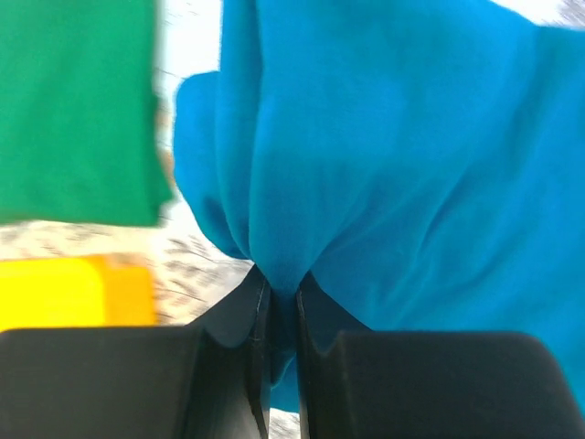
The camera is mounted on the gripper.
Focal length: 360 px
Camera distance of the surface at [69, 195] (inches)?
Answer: The range from the camera to the surface at [69, 195] is 10.2 in.
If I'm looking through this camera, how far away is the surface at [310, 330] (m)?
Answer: From where the picture was taken, the surface at [310, 330] is about 0.075 m away.
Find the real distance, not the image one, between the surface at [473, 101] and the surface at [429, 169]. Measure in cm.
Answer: In the real scene, the surface at [473, 101] and the surface at [429, 169] are separated by 3.8 cm, point to point.
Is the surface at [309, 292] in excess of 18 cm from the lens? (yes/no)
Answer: no
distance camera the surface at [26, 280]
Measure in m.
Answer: The z-distance from the camera to the surface at [26, 280] is 0.246 m.
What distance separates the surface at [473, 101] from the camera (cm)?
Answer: The surface at [473, 101] sits 15.6 cm from the camera.
